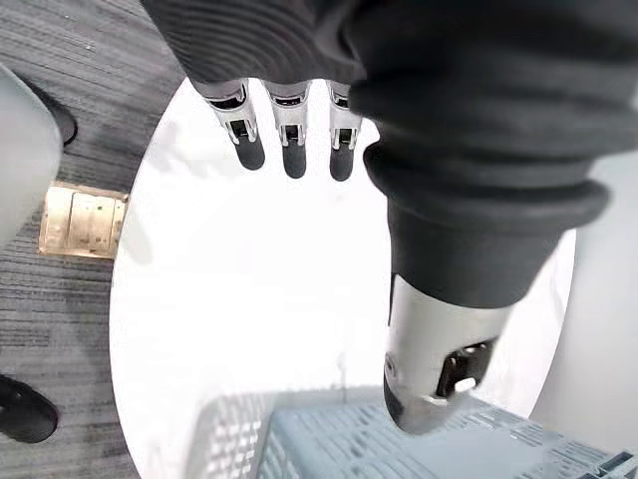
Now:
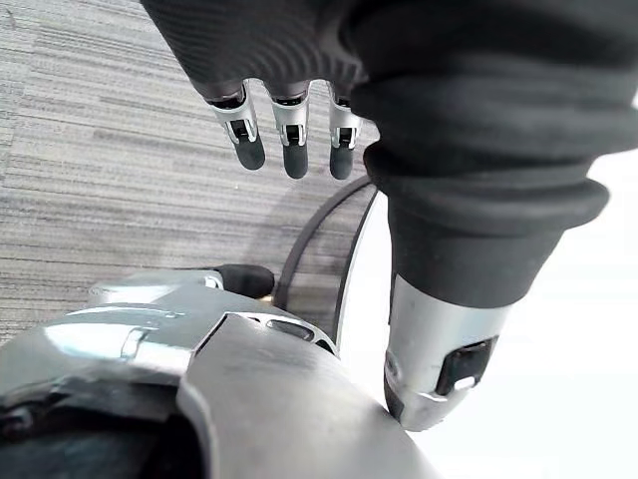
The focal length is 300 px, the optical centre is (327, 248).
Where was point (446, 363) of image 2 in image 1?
on the gripper
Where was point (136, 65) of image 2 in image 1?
out of view
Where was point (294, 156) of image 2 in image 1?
on the gripper
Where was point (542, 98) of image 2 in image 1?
on the gripper
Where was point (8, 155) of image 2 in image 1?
out of view
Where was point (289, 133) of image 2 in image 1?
on the gripper
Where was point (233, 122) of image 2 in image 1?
on the gripper
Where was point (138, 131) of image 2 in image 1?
out of view
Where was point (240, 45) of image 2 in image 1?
on the gripper
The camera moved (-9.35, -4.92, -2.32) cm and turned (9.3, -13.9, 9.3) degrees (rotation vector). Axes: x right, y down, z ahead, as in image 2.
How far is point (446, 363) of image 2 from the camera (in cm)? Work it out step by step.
In image 1: it moves with the camera, so can't triangulate
Estimated depth: about 7.5 cm
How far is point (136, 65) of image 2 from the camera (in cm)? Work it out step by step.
In image 1: out of view, so can't triangulate
Estimated depth: about 55.5 cm
